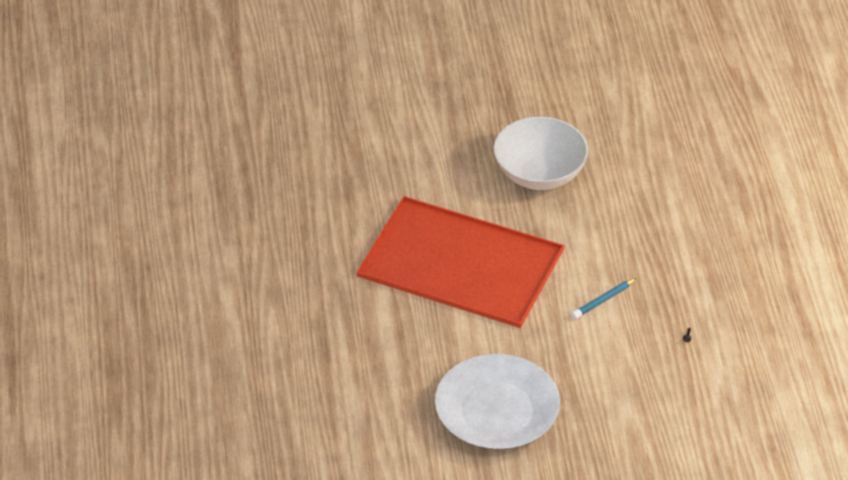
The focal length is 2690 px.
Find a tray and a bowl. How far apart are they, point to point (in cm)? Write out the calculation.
Tray: pixel (461, 261), depth ≈ 460.8 cm
Bowl: pixel (540, 152), depth ≈ 479.2 cm
Gap in the image plane ≈ 24.0 cm
Depth gap = 479.2 - 460.8 = 18.4 cm
Total distance = √(gap in the image plane² + depth gap²) = √(24.0² + 18.4²) = 30.2 cm
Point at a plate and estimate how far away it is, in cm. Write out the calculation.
Pixel: (497, 401)
Opposite edges: (435, 401), (559, 401)
Span in pixels = 559 - 435 = 124 px
True span ≈ 20.1 cm
Distance from the camera = focal length × true span / span in pixels = 2690 × 20.1 / 124 = 436.0 cm
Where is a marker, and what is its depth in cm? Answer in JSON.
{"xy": [601, 299], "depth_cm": 453.5}
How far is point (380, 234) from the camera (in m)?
4.641
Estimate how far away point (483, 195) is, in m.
4.725
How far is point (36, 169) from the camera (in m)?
4.766
